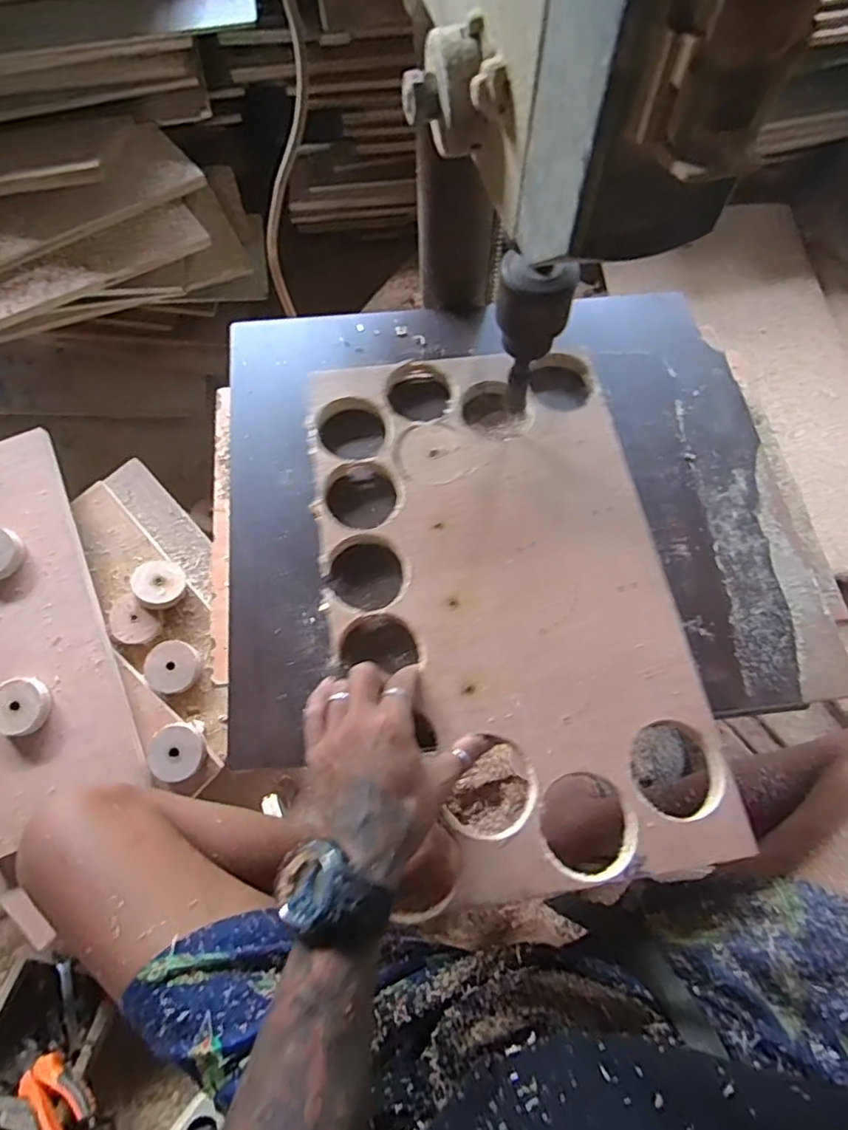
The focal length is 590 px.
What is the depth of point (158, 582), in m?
0.722
